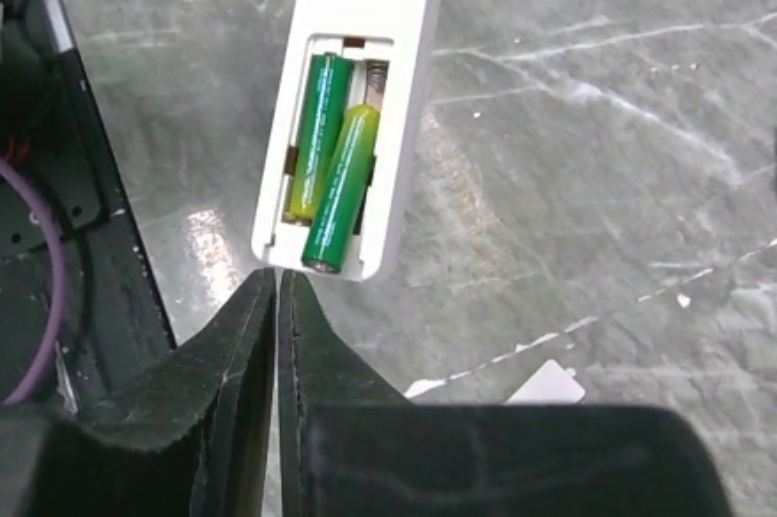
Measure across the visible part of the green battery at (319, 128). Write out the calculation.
True size ≈ 4.1 cm
Opposite edges: (299, 221), (335, 55)
Size in the image = sqrt((335 - 299)^2 + (221 - 55)^2) = 170 px
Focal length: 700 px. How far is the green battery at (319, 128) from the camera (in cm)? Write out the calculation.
Depth = focal length * true size / size in the image = 700 * 4.1 / 170 = 16.9 cm
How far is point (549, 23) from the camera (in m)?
0.396
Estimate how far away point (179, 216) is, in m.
0.406
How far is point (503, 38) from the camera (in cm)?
39.9
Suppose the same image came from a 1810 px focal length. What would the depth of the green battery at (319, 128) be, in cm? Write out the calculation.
Depth = focal length * true size / size in the image = 1810 * 4.1 / 170 = 43.7 cm
